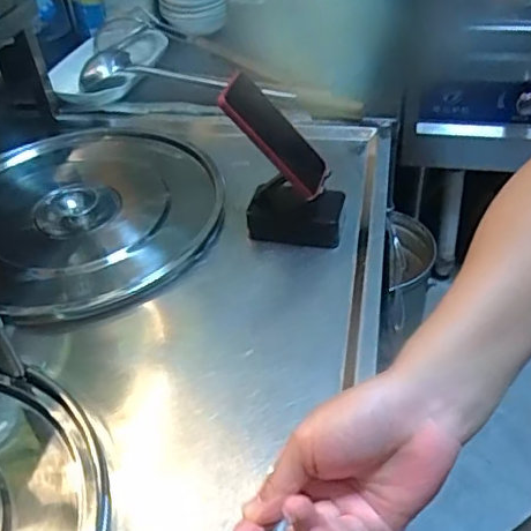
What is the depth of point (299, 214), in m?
0.774
